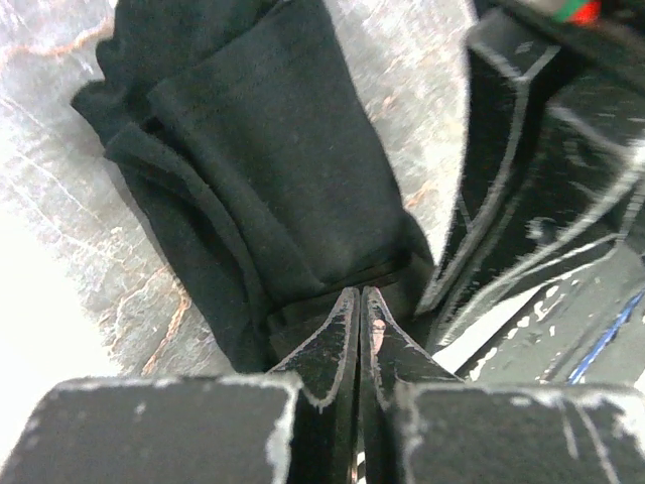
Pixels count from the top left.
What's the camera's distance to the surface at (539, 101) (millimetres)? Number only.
96

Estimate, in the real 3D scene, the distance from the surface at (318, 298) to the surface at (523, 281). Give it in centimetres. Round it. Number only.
8

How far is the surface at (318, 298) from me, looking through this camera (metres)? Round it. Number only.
0.18

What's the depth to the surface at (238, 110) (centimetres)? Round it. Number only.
17

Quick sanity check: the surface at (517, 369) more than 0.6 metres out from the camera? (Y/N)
N

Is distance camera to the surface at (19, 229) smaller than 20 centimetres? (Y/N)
Y

